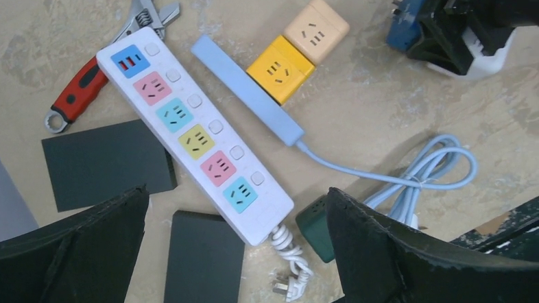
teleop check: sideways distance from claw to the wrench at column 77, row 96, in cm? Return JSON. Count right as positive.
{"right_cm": -22.5}
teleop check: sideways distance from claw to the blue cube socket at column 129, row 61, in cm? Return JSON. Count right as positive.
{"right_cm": -14.0}
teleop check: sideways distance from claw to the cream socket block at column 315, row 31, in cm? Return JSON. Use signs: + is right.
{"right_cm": 7.9}
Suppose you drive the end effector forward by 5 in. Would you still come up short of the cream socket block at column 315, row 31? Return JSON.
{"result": true}
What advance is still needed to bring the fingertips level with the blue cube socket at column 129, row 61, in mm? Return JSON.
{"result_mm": 229}
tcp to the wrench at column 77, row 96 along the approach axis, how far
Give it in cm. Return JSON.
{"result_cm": 22.6}
